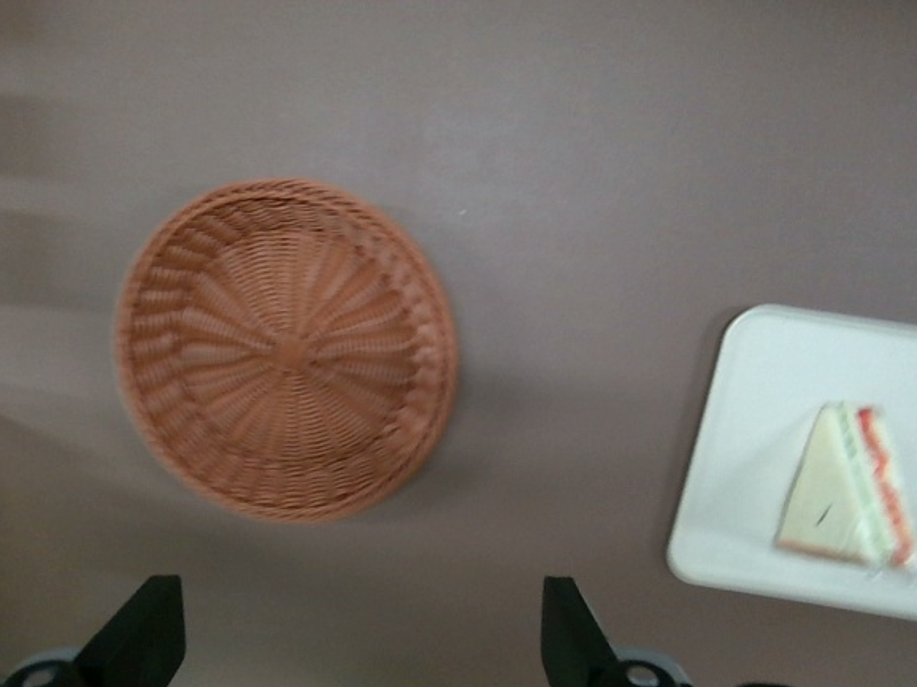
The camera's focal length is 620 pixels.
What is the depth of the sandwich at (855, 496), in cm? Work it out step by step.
Physical span ≈ 15.0 cm
Edge pixels: (841, 562), (875, 407)
Apparent span = √((875 − 841)² + (562 − 407)²) = 159 px
Distance = focal length × physical span / apparent span = 620 × 15.0 / 159 = 58.5 cm
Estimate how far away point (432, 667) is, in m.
0.635
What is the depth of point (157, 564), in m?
0.630
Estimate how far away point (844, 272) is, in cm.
52.4
